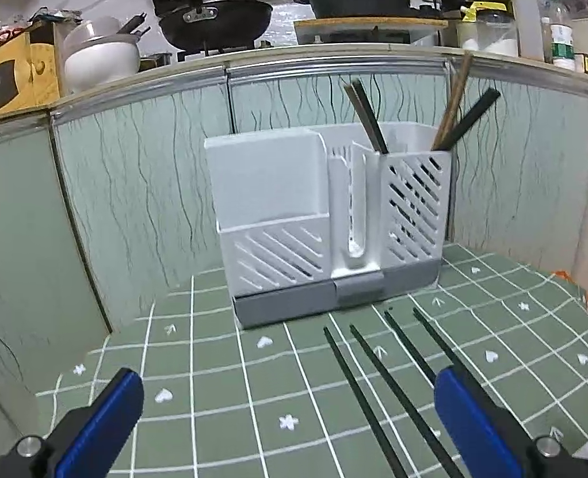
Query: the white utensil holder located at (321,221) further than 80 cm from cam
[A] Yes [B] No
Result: [B] No
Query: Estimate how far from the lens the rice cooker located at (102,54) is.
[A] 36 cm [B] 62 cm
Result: [B] 62 cm
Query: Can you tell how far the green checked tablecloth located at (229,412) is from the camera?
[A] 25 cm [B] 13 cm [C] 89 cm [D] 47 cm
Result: [A] 25 cm
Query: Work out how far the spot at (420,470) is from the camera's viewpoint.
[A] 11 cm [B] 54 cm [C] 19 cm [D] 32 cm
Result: [C] 19 cm
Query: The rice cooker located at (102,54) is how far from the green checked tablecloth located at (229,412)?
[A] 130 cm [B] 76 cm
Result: [B] 76 cm
